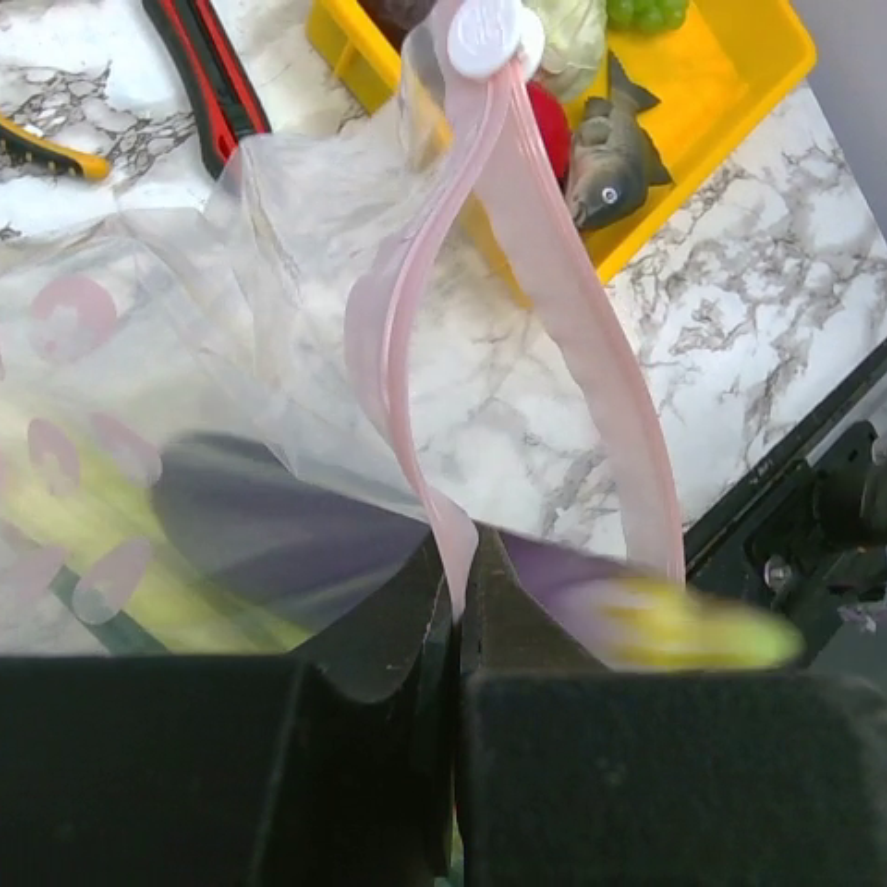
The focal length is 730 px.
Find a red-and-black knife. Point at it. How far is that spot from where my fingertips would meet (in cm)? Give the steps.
Where the fingertips would meet: at (463, 543), depth: about 14.9 cm
Red-and-black knife: at (228, 111), depth: about 39.0 cm
Ahead = object depth - fingertip depth = 39.0 - 14.9 = 24.1 cm
Right of the fingertips: about -13.8 cm
Down from the fingertips: about -20.4 cm
Total distance = sqrt(ahead^2 + right^2 + down^2) = sqrt(24.1^2 + (-13.8)^2 + (-20.4)^2) = 34.5 cm
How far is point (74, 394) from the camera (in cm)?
34.5
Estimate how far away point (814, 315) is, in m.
0.644
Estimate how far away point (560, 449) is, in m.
0.486
